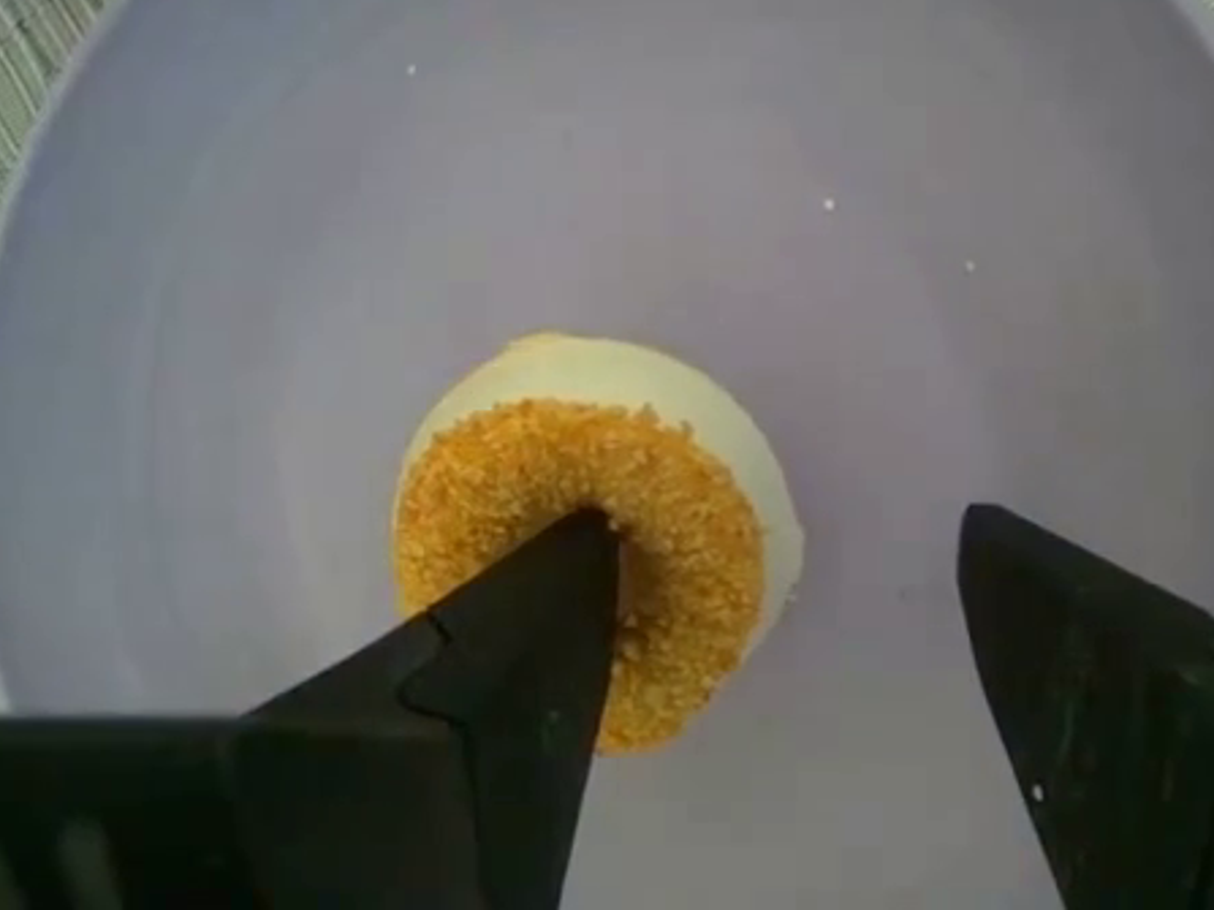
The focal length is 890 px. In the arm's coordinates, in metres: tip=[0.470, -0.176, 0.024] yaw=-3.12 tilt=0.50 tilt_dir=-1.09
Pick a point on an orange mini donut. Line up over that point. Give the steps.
Orange mini donut: pixel (688, 536)
Spot straight below the gripper: (791, 572)
Offset right in the image: about -0.010 m
Offset up in the image: about 0.005 m
Image right, in the arm's axes = (cos(yaw), sin(yaw)) = (cos(-3.12), sin(-3.12)) = (-1.000, -0.022)
Image up, in the arm's axes = (-sin(yaw), cos(yaw)) = (0.022, -1.000)
Move = offset right * image right + offset up * image up = -0.010 * (-1.000, -0.022) + 0.005 * (0.022, -1.000) = (0.010, -0.005) m
Target = tip + move = (0.470, -0.176) + (0.010, -0.005) = (0.480, -0.181) m
Distance to move = sqrt(0.010^2 + (-0.005)^2) = 0.011 m
Lined up to begin with (within 0.02 m)? 0.011 < 0.02, so yes
